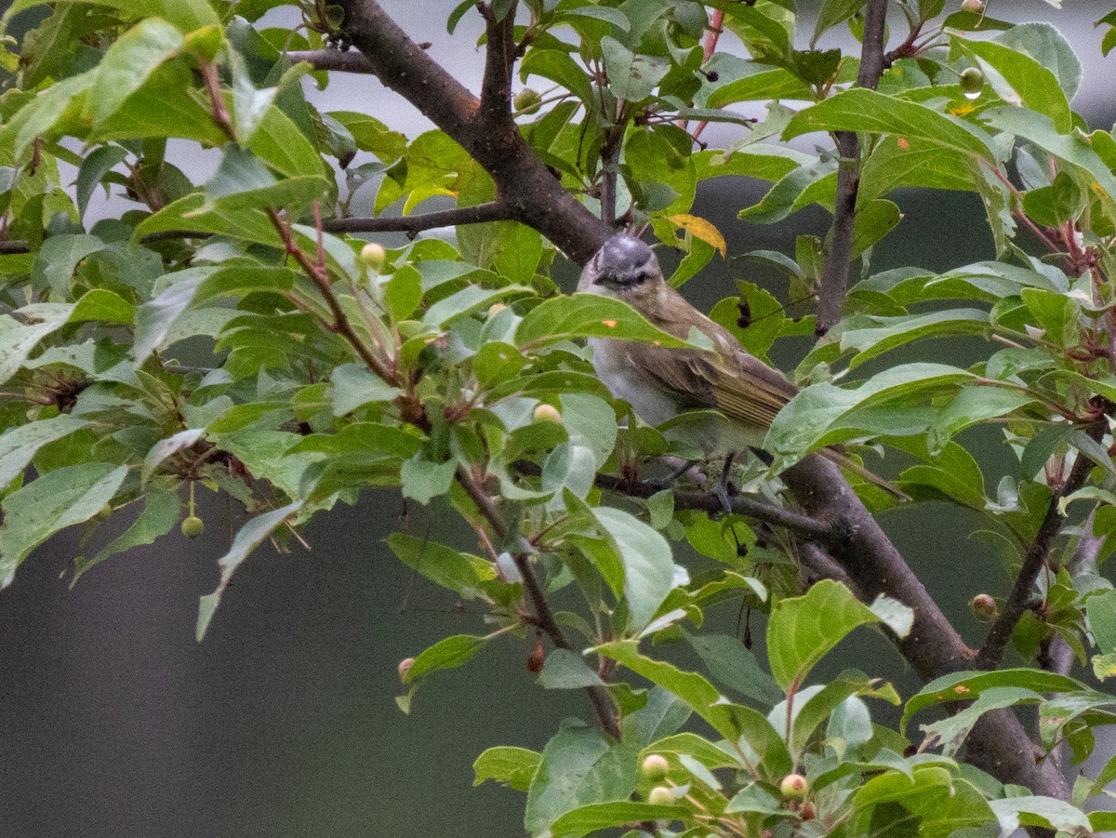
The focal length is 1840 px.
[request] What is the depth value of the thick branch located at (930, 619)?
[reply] 573 millimeters
